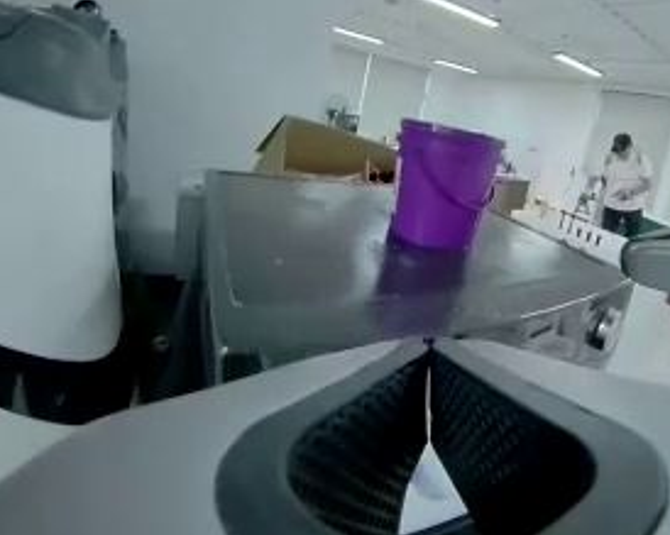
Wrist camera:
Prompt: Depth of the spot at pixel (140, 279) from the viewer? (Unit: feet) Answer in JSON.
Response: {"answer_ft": 5.4}

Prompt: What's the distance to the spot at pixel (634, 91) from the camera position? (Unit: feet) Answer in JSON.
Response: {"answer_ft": 13.9}

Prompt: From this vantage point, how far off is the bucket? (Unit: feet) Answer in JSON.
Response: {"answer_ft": 1.5}

